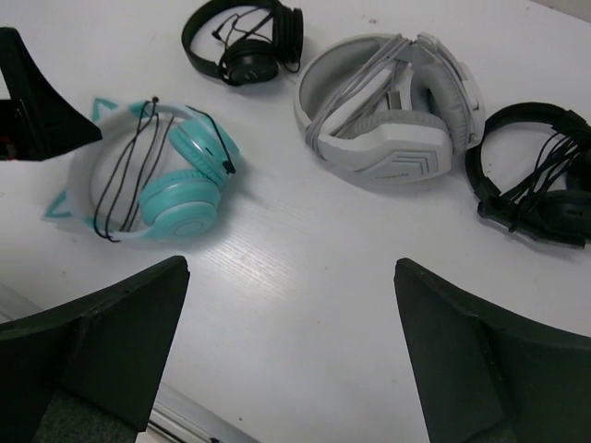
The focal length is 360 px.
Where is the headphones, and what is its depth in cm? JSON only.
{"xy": [392, 147], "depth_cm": 37.1}
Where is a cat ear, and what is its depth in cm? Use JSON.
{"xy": [103, 106], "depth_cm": 47.7}
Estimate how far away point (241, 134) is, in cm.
47.4
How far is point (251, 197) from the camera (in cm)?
44.8
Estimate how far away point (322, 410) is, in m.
0.381
